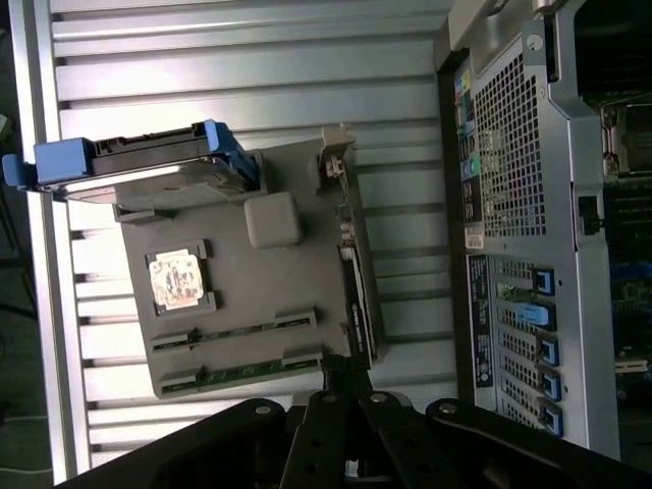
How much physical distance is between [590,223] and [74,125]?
41.2 centimetres

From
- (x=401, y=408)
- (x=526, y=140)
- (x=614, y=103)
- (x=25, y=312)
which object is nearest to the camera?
(x=401, y=408)

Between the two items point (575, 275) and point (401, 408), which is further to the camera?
point (575, 275)

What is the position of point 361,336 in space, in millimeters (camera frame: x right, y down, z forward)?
(26, 64, 293)

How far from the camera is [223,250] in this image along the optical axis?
36.0 centimetres

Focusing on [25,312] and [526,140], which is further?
[25,312]

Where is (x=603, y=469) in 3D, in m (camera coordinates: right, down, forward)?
(0.053, 0.042, 0.075)

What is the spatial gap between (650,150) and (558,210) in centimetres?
21.9

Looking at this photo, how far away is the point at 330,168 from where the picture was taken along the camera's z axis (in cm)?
30.6

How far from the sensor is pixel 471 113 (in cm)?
32.2

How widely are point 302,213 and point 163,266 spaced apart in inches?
5.09

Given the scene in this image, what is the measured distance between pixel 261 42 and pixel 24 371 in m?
1.306

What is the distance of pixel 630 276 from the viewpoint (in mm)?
351

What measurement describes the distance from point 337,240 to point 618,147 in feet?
0.854

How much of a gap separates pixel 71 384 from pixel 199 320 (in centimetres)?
13.8

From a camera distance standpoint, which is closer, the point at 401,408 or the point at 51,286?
the point at 401,408

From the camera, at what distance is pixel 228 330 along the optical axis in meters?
0.361

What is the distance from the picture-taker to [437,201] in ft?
1.211

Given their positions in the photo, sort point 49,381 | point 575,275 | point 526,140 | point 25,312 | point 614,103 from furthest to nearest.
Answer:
point 25,312 > point 49,381 > point 614,103 > point 526,140 > point 575,275

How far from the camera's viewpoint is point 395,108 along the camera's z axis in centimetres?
36.8

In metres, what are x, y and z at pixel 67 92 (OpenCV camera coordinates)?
(-0.236, -0.145, 0.365)

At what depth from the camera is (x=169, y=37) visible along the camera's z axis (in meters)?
0.364

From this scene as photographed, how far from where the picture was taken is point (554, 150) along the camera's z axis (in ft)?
0.701
